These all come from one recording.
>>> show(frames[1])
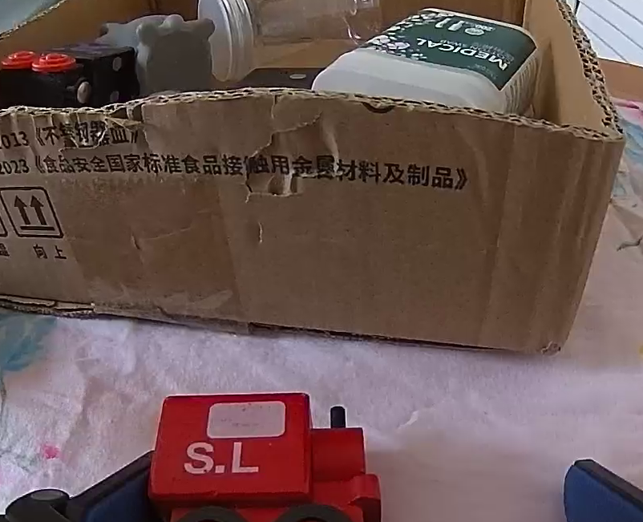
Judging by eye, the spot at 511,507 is fourteen centimetres from the camera.
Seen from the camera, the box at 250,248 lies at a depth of sixteen centimetres.
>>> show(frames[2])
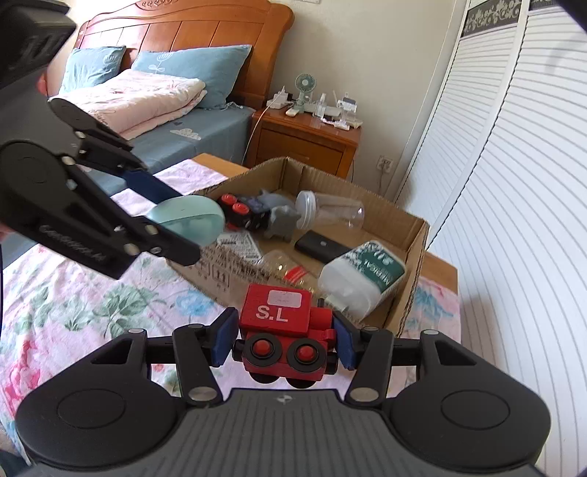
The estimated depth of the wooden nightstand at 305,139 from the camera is one hundred nine centimetres.
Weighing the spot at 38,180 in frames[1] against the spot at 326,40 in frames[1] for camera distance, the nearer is the spot at 38,180 in frames[1].
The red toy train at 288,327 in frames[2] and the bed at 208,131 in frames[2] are ninety-four centimetres apart.
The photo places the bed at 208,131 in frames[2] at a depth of eighty-nine centimetres.
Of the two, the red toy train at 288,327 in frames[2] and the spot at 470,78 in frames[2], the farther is the spot at 470,78 in frames[2].
